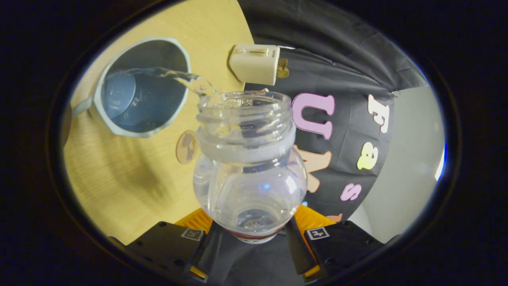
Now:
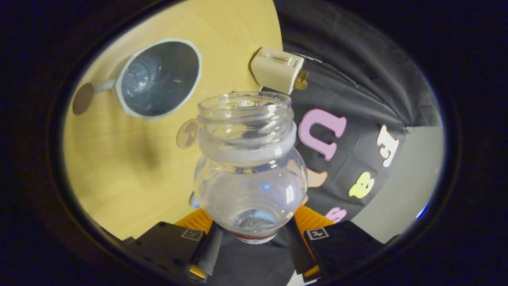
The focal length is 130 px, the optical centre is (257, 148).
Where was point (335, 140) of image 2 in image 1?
[328, 118]
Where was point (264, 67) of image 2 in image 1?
[244, 62]
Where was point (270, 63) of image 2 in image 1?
[249, 57]
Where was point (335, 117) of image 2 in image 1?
[322, 97]
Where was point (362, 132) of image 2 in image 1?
[351, 105]
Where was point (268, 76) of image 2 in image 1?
[250, 71]
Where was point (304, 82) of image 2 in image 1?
[286, 69]
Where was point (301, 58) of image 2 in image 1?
[277, 48]
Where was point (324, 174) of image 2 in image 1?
[328, 153]
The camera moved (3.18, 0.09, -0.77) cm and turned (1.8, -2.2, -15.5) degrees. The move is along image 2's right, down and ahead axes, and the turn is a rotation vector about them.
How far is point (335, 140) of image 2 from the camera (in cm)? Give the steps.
Match in image 1: (328, 118)
Lens distortion: too large to triangulate
Depth by eye: about 76.1 cm
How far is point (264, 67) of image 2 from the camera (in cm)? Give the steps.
Match in image 1: (244, 62)
Lens distortion: too large to triangulate
Depth by eye: about 36.0 cm
